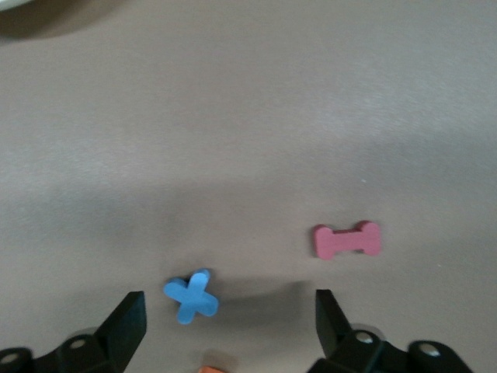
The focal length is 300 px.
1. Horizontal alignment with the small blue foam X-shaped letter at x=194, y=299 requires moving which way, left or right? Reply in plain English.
To grasp the small blue foam X-shaped letter at x=194, y=299, the jaws have to slide left.
